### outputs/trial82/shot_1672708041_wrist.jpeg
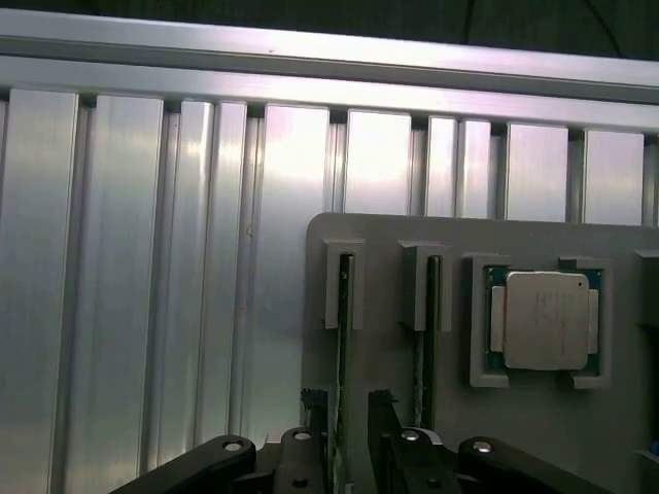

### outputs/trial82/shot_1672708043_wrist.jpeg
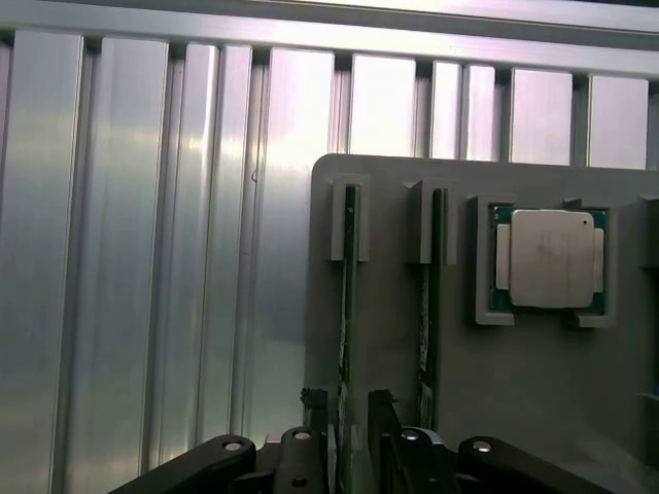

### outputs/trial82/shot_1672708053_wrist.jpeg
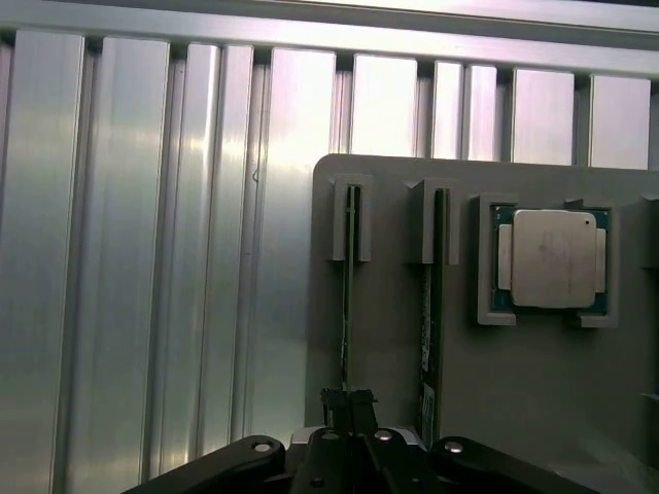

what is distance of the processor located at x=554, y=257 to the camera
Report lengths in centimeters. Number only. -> 17.5
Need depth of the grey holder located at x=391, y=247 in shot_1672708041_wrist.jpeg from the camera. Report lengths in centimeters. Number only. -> 18.8
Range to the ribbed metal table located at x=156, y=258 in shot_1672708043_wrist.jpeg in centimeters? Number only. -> 18.9
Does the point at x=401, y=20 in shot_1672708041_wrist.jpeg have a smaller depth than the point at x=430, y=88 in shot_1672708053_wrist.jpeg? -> No.
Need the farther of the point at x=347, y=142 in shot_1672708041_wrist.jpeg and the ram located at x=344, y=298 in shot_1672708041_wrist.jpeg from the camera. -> point at x=347, y=142 in shot_1672708041_wrist.jpeg
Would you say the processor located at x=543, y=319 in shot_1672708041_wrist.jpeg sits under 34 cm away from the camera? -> Yes.
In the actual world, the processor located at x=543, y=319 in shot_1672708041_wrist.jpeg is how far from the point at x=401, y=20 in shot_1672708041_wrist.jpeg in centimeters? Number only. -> 111.7
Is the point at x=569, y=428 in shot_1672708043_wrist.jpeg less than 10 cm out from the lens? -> No.
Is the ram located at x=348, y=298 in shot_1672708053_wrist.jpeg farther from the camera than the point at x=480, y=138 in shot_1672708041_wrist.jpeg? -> No.
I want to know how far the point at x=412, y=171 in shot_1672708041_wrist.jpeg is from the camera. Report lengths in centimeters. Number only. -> 19.8
